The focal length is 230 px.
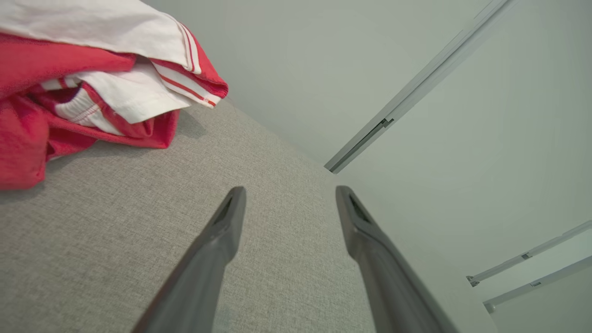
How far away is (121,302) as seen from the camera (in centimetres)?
13.3

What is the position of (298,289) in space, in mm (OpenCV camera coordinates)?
(3, 108, 216)

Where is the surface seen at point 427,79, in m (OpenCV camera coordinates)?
(0.377, -0.279, 0.630)

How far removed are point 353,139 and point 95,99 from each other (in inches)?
26.89

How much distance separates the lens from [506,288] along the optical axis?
105.4 centimetres

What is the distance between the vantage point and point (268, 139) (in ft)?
1.284

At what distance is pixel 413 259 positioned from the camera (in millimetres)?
442

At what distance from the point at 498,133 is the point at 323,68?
615 mm

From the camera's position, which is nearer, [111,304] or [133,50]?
[111,304]

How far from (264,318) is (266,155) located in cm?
22.2

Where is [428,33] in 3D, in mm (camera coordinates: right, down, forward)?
(342, -368, 561)

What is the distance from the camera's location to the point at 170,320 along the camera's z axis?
0.055m

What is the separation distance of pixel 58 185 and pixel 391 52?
0.698 metres

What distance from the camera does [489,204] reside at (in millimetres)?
881

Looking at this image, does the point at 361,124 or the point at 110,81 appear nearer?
the point at 110,81

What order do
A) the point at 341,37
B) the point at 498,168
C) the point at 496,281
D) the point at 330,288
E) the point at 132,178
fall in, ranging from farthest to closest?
the point at 496,281, the point at 498,168, the point at 341,37, the point at 330,288, the point at 132,178

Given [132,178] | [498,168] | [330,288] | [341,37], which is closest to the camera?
[132,178]

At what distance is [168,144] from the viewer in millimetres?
226

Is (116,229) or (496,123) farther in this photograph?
(496,123)

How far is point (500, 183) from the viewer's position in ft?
2.695

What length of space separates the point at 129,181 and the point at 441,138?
83.8cm

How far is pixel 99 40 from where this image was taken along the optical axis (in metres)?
0.157

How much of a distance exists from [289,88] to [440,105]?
45.8 cm
